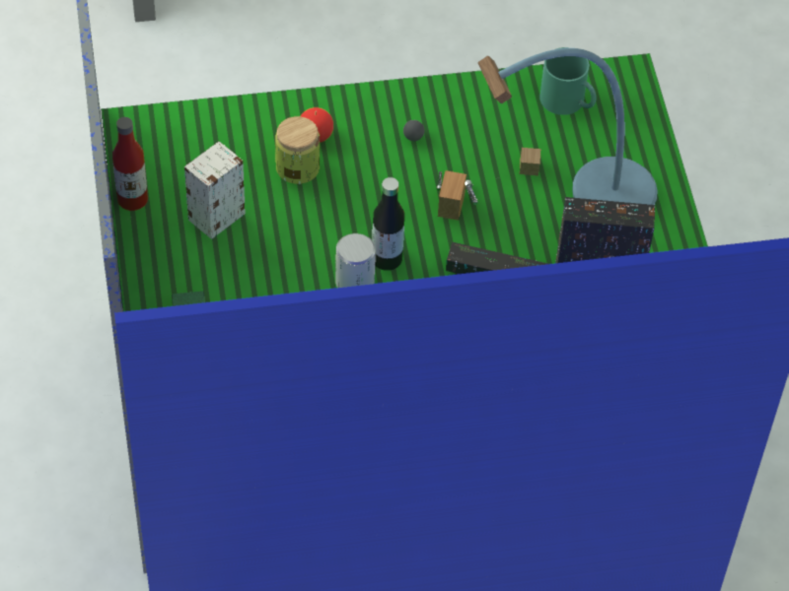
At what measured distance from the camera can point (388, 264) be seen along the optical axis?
4.279 metres

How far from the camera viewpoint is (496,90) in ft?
13.049

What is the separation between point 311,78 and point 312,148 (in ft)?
4.071

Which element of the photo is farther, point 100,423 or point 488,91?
point 100,423

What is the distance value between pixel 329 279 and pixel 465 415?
20.60 inches

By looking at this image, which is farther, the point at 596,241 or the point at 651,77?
the point at 651,77

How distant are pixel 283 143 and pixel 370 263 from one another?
32.2 centimetres

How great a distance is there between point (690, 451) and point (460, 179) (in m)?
0.704

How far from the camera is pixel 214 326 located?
139.64 inches

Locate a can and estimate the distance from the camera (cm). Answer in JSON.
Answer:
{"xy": [355, 261], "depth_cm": 416.9}

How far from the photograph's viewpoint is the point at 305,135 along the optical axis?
4337mm

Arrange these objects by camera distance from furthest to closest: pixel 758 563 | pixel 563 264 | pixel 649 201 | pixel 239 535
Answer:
pixel 758 563, pixel 649 201, pixel 239 535, pixel 563 264

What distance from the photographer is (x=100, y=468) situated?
487.8 centimetres

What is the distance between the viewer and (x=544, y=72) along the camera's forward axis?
14.699ft

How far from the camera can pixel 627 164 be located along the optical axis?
4443 mm

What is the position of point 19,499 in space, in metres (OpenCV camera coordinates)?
(-0.813, 0.443, 4.825)

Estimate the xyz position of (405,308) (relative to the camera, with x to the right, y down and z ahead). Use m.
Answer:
(0.018, 0.021, 3.592)

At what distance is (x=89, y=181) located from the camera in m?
5.342

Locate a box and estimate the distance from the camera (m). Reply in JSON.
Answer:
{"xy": [604, 229], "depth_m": 4.138}
